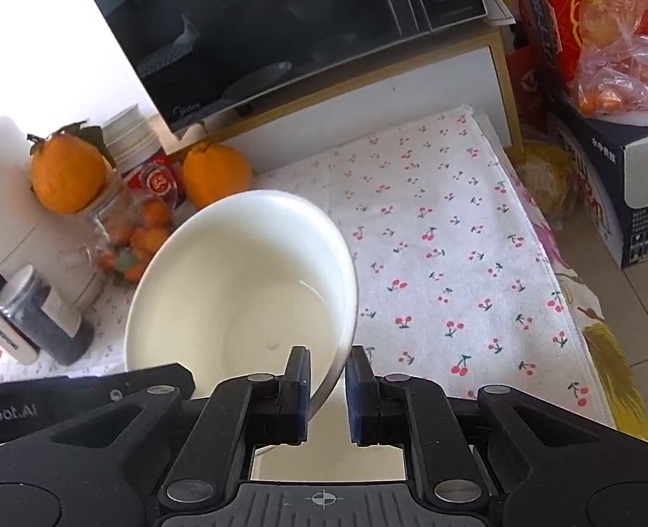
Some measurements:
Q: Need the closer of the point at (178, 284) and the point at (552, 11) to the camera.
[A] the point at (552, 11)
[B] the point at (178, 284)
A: [B] the point at (178, 284)
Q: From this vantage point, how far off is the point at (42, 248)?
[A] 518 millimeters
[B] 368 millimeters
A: [A] 518 millimeters
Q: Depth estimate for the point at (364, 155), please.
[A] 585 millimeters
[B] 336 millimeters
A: [A] 585 millimeters
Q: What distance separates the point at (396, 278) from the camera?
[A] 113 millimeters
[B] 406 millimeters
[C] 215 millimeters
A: [B] 406 millimeters
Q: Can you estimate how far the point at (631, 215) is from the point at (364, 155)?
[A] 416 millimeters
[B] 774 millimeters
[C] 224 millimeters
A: [A] 416 millimeters
